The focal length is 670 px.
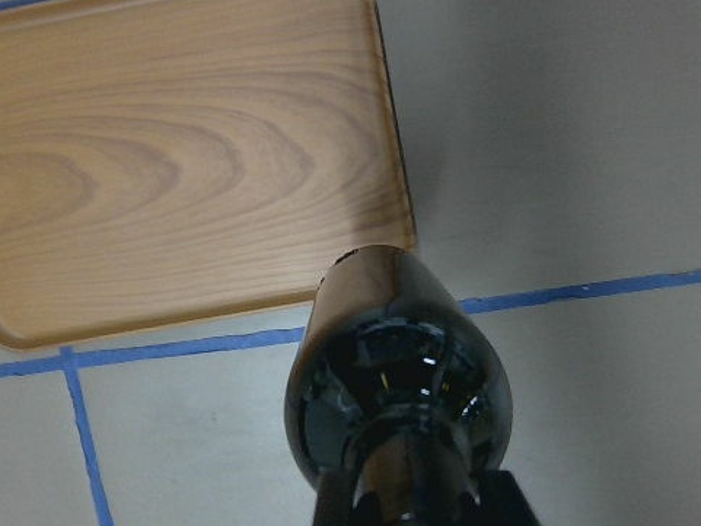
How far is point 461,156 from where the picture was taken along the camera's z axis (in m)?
0.447

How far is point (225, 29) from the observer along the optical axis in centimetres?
44.0

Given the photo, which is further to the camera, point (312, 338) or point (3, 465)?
point (3, 465)

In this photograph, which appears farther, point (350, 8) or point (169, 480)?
point (169, 480)

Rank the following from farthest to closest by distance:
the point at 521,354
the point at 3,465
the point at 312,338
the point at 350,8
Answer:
the point at 3,465, the point at 521,354, the point at 350,8, the point at 312,338

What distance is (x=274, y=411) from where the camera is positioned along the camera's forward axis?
48.3 centimetres

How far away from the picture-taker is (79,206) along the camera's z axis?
464 mm

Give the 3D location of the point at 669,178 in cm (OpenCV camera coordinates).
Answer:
(21.2, -5.6, 44.3)

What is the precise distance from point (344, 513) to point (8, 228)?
0.412 m

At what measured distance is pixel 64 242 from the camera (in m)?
0.469

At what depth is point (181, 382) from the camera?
0.483 m

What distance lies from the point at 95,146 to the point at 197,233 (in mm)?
89

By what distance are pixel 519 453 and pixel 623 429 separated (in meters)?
0.075

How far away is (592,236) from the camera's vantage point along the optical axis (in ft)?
1.482

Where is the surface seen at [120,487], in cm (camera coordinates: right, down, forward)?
(-16.9, 16.5, 49.9)

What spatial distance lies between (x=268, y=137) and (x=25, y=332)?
0.222 m

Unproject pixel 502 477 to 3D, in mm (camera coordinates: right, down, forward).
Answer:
(35, 49, 153)

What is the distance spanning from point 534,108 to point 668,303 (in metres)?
0.163

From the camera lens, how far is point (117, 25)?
0.444m

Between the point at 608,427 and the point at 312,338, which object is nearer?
the point at 312,338

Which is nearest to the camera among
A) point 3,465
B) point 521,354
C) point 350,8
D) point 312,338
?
point 312,338

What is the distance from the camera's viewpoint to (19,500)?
1.656 feet

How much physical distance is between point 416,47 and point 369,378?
0.977 feet
